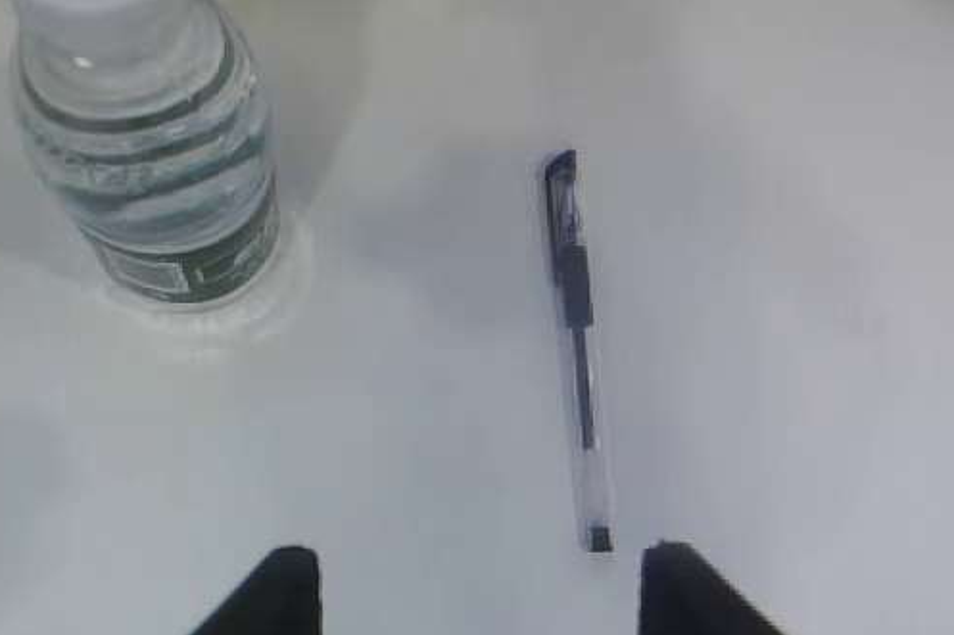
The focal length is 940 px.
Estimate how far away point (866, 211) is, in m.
0.385
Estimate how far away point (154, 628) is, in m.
0.305
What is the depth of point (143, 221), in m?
0.232
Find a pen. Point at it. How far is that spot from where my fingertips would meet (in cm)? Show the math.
Where the fingertips would meet: at (484, 612), depth ≈ 12.0 cm
Pen: at (569, 256), depth ≈ 35.2 cm
Forward = object depth − fingertip depth = 35.2 − 12.0 = 23.2 cm
Right of the fingertips ≈ 3.6 cm
Down from the fingertips ≈ -7.2 cm
Distance = √(forward² + right² + down²) = √(23.2² + 3.6² + (-7.2)²) = 24.6 cm
